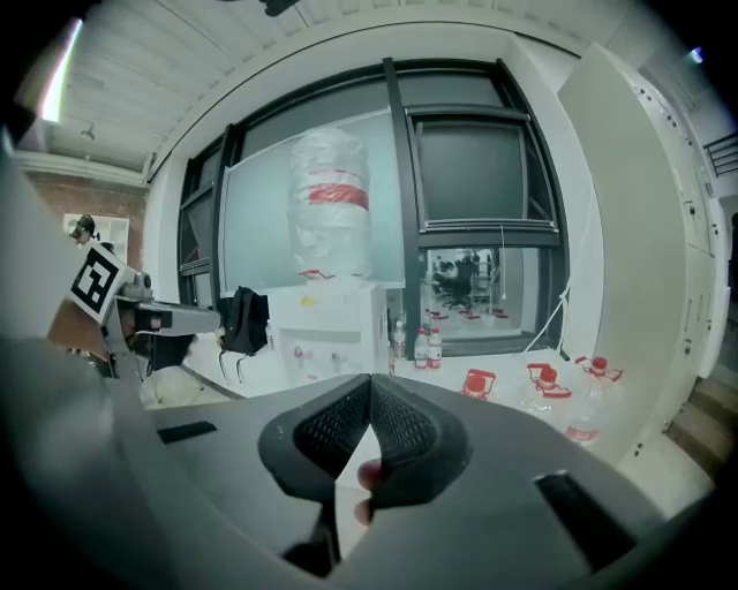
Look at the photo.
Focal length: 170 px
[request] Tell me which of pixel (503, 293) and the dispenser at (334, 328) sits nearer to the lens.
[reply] I'd say the dispenser at (334, 328).
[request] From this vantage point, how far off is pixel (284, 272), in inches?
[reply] Roughly 47.2 in.
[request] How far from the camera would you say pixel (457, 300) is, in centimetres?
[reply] I'd say 110.7 cm.
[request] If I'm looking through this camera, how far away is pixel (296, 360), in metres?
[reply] The depth is 0.486 m.
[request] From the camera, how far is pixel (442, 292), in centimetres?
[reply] I'd estimate 111.7 cm.
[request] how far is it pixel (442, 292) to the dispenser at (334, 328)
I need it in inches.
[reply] Somewhere around 35.9 in.
